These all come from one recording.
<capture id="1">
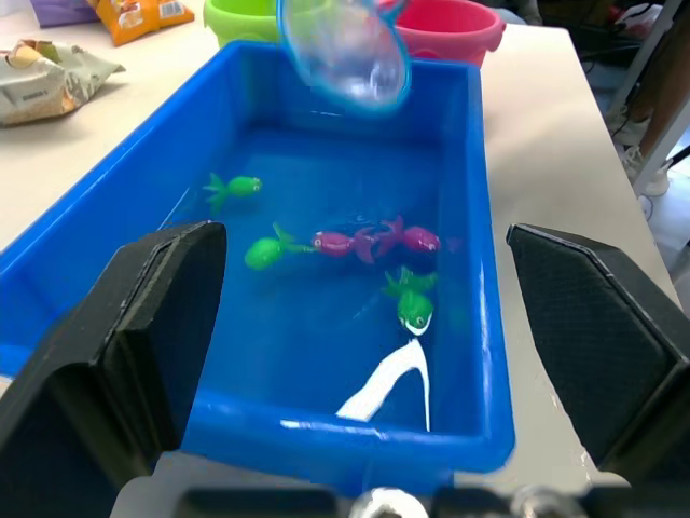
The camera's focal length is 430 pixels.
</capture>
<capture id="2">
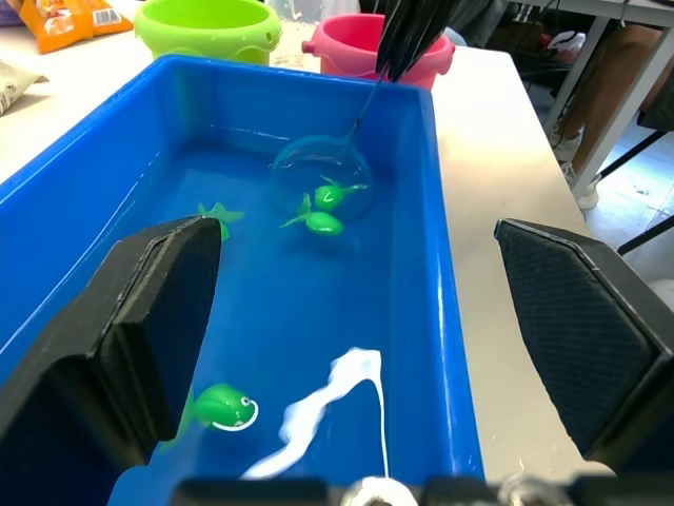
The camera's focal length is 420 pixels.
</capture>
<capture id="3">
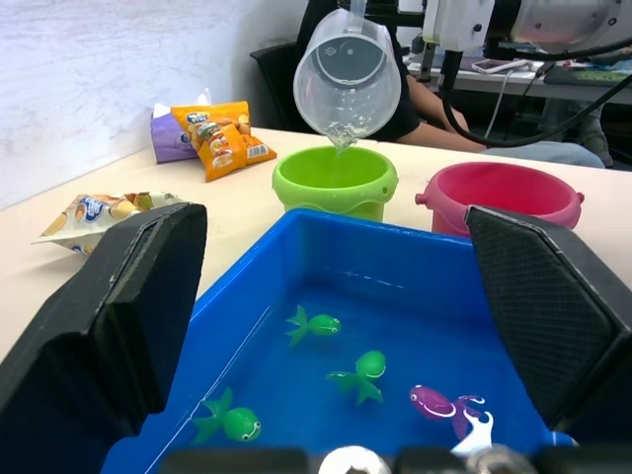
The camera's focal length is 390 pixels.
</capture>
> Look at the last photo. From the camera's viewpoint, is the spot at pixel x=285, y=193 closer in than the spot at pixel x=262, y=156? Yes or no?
yes
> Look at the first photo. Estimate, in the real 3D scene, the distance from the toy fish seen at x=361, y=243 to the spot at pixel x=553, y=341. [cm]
16.7
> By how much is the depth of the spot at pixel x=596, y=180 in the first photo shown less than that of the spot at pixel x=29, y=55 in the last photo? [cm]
18.5
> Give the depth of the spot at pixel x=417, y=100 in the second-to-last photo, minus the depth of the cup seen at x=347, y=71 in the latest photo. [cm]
-10.5
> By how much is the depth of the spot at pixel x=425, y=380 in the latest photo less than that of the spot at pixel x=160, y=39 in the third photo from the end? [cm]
30.1
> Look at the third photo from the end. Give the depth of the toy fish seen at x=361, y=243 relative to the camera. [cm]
24.4
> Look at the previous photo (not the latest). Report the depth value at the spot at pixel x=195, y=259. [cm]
7.7
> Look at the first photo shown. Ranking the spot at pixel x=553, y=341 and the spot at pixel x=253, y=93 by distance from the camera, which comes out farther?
spot at pixel x=253, y=93
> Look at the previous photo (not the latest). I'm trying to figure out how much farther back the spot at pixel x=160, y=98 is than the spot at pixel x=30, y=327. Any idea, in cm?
8.4
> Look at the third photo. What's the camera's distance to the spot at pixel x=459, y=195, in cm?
35.2
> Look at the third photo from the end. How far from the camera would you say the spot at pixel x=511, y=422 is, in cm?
12.7
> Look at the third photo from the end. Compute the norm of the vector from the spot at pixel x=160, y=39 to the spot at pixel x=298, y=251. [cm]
45.8
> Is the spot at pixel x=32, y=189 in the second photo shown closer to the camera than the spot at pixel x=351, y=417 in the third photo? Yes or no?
yes
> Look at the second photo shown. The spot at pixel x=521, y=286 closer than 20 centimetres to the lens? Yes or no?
yes
